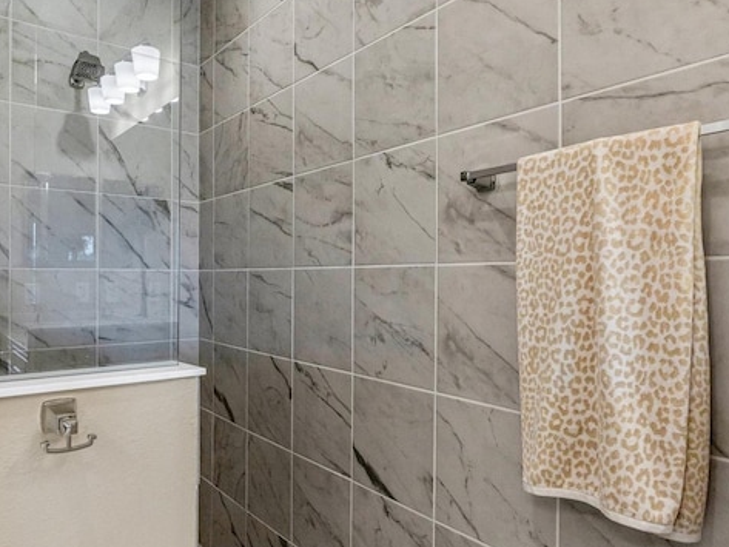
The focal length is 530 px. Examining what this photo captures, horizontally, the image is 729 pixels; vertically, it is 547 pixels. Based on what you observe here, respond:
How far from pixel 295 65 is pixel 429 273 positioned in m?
0.92

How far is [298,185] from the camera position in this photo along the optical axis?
176cm

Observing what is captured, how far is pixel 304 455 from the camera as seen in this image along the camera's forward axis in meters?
1.72

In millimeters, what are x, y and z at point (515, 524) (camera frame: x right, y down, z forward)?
(321, 541, 1164)

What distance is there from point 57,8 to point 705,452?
1798 millimetres

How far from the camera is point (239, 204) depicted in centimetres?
209

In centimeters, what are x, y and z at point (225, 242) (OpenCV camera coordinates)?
(-59, -13, 218)

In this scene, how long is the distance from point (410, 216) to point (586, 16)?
0.56 meters

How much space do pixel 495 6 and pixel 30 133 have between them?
1209mm

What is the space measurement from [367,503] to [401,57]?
4.03 feet

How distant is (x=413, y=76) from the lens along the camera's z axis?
139 centimetres

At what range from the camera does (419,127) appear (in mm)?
1370

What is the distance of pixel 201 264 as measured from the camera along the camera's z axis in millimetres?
2381

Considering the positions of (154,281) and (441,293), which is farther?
(154,281)

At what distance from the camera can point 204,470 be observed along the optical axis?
7.59 ft

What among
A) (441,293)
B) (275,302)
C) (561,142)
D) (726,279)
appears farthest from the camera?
(275,302)

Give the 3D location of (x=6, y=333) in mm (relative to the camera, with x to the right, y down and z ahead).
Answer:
(-902, 152, 1260)

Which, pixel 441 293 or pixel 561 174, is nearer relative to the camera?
pixel 561 174

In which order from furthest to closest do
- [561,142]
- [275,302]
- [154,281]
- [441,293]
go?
[275,302], [154,281], [441,293], [561,142]

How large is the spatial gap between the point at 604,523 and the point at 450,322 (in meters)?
0.50

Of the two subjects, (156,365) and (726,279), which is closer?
(726,279)

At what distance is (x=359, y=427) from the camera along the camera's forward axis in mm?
1529

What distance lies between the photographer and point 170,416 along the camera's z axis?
55.8 inches
